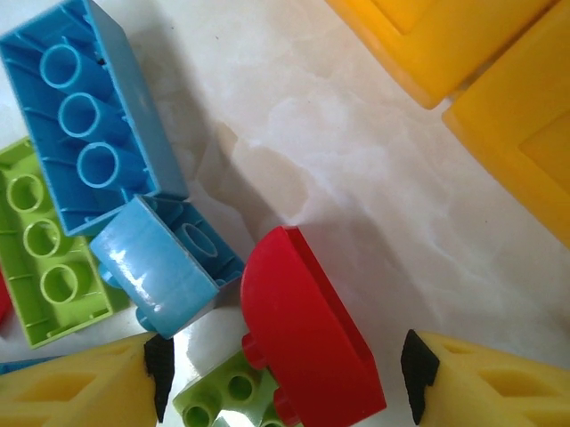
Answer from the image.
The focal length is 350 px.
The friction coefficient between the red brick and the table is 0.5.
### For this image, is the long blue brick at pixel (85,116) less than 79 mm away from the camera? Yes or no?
No

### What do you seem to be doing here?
I seem to be reaching down to pick up a toy building brick with my gripper.

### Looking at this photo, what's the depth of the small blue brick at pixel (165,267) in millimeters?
86 mm

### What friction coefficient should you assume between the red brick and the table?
A coefficient of 0.5

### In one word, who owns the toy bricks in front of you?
Unknown

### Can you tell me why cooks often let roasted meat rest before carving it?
Resting helps the meat hold on to more of its juices when it is cut.

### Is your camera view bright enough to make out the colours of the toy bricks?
Yes, the scene is well lit and the brick colours are clear.

